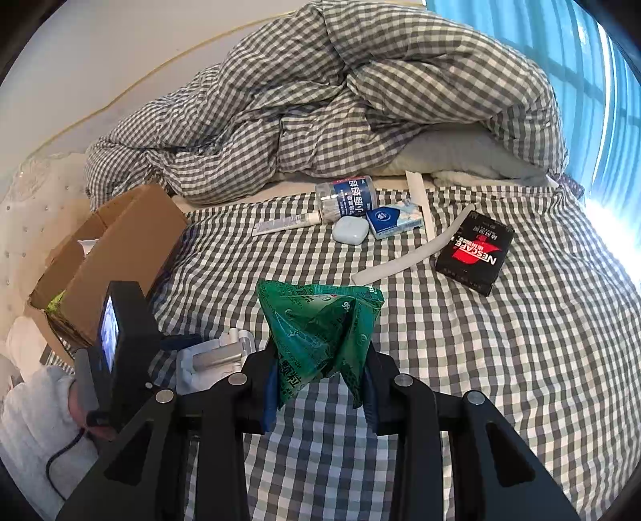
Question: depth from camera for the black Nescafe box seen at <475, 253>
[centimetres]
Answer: 25.5

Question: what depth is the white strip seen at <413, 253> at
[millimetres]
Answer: 295

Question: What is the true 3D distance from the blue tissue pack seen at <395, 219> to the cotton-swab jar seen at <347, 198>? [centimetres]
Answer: 7.6

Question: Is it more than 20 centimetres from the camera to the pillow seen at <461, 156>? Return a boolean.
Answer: true

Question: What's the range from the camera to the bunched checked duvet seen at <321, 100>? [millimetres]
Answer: 399

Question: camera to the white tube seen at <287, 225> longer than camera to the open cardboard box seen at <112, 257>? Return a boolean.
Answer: true

